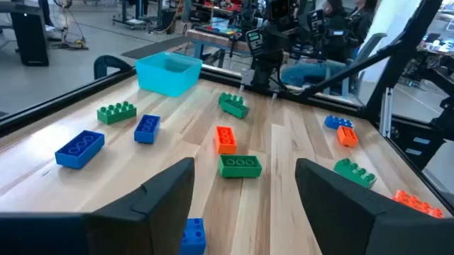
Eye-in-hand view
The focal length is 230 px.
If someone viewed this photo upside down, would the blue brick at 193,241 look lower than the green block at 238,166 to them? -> No.
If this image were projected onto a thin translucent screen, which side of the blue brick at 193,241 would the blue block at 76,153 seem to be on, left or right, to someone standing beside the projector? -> Left.
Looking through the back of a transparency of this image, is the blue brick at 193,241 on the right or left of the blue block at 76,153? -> Left.
